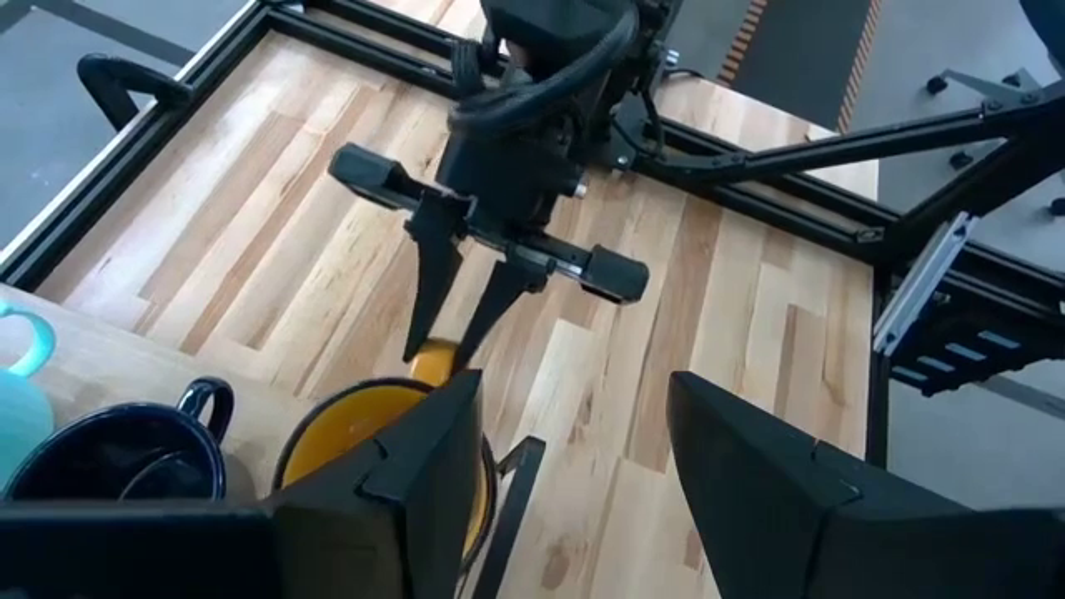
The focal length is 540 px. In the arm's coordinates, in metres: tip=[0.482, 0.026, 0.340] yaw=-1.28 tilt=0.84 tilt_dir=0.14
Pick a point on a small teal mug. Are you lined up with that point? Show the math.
Small teal mug: at (27, 418)
Going straight down, the gripper lands at: (477, 535)
Offset right in the picture ~ -0.286 m
Offset up in the picture ~ 0.057 m
Picture right, in the arm's axes = (cos(yaw), sin(yaw)) = (cos(-1.28), sin(-1.28)) = (0.287, -0.958)
Picture up, in the arm's axes = (-sin(yaw), cos(yaw)) = (0.958, 0.287)
Move = offset right * picture right + offset up * picture up = -0.286 * (0.287, -0.958) + 0.057 * (0.958, 0.287) = (-0.027, 0.290) m
Goal = tip + move = (0.482, 0.026) + (-0.027, 0.290) = (0.455, 0.316) m
Length of the move = sqrt((-0.027)**2 + 0.290**2) = 0.291 m
Lined up (within 0.02 m)? 0.291 >= 0.02, so no
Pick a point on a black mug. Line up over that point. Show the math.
Black mug: at (138, 451)
Going straight down, the gripper lands at: (477, 535)
Offset right in the picture ~ -0.199 m
Offset up in the picture ~ 0.032 m
Picture right, in the arm's axes = (cos(yaw), sin(yaw)) = (cos(-1.28), sin(-1.28)) = (0.287, -0.958)
Picture up, in the arm's axes = (-sin(yaw), cos(yaw)) = (0.958, 0.287)
Move = offset right * picture right + offset up * picture up = -0.199 * (0.287, -0.958) + 0.032 * (0.958, 0.287) = (-0.026, 0.200) m
Goal = tip + move = (0.482, 0.026) + (-0.026, 0.200) = (0.456, 0.226) m
Length of the move = sqrt((-0.026)**2 + 0.200**2) = 0.202 m
Lined up already (within 0.02 m)? 0.202 >= 0.02, so no
